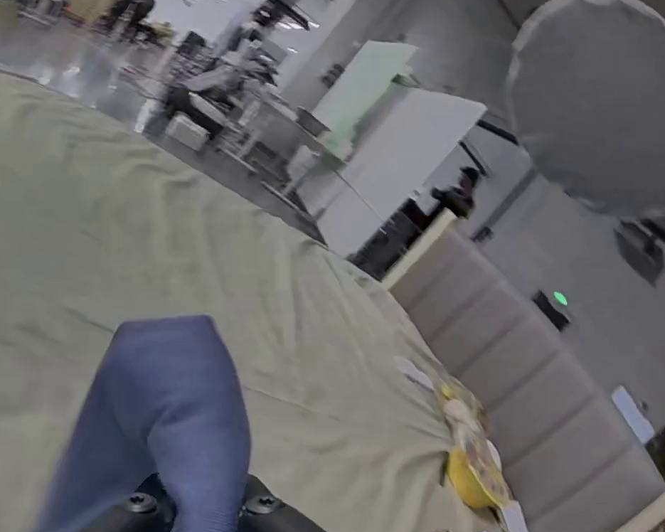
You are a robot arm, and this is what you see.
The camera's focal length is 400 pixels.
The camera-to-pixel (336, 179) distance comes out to 163 in.
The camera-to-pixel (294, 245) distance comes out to 43 in.
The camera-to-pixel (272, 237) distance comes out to 40 in.
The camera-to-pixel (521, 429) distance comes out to 39 in.
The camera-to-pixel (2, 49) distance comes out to 90 in.
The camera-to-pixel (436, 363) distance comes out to 47 in.
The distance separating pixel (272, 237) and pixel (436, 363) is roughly 24 in.
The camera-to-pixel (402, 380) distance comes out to 36 in.
